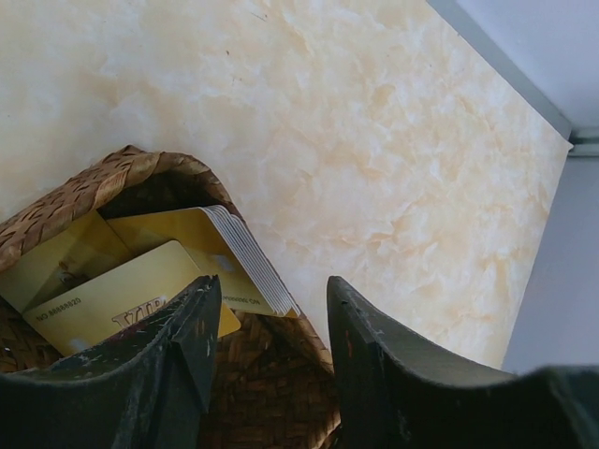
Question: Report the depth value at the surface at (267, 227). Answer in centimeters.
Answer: 25.1 centimeters

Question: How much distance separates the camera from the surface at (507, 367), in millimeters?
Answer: 466 millimeters

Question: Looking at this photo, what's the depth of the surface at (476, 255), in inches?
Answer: 15.2 inches

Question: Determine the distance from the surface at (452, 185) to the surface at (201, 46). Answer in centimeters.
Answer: 23.5 centimeters

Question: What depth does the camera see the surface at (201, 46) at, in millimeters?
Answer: 212 millimeters

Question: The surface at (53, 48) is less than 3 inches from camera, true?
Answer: nope

